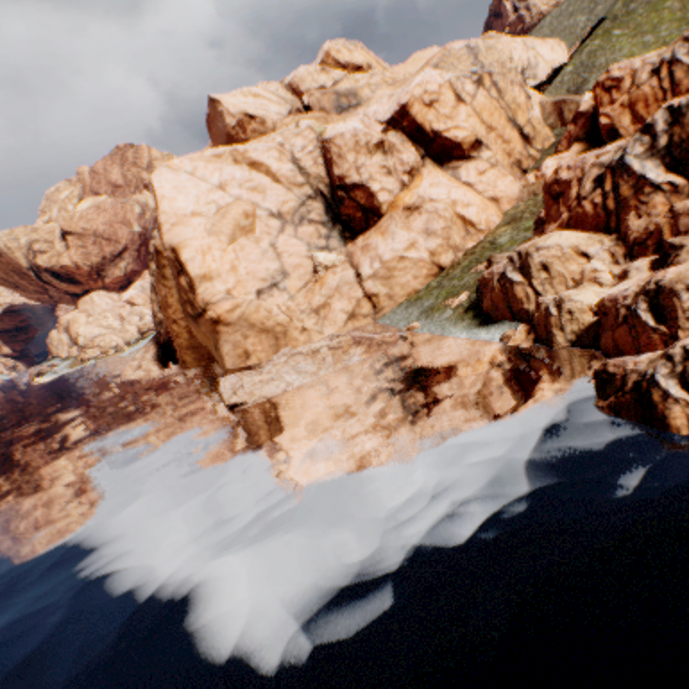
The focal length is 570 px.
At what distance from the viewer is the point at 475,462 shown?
61.6 feet

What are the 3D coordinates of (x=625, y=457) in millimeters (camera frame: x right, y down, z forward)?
(8227, 3292, 15783)

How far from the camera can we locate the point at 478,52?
65.0 meters

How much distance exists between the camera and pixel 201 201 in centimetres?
5856

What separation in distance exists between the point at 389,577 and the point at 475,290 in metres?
29.6

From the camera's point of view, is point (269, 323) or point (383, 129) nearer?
point (269, 323)

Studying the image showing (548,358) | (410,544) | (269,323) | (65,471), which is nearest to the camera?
(410,544)

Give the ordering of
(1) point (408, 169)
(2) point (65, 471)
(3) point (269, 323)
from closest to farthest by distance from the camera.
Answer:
(2) point (65, 471)
(3) point (269, 323)
(1) point (408, 169)

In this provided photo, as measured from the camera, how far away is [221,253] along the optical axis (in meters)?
56.5

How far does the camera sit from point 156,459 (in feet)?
106

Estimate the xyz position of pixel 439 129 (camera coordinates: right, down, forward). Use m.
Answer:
(9.89, -21.74, 59.50)

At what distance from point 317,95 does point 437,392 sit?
5263cm

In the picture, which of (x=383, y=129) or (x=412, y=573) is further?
(x=383, y=129)

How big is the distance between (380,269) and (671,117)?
27.4 meters

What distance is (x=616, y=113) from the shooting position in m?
52.5

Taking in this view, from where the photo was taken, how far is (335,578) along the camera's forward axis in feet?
49.7

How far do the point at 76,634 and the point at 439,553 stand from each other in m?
11.1

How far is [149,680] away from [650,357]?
17677 millimetres

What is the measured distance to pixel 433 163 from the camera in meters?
61.5

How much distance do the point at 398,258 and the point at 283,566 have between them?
125 feet

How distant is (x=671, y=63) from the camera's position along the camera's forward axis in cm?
4807

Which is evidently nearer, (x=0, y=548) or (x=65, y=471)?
(x=0, y=548)

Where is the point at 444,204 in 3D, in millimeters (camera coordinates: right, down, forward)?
(9606, -13028, 54338)
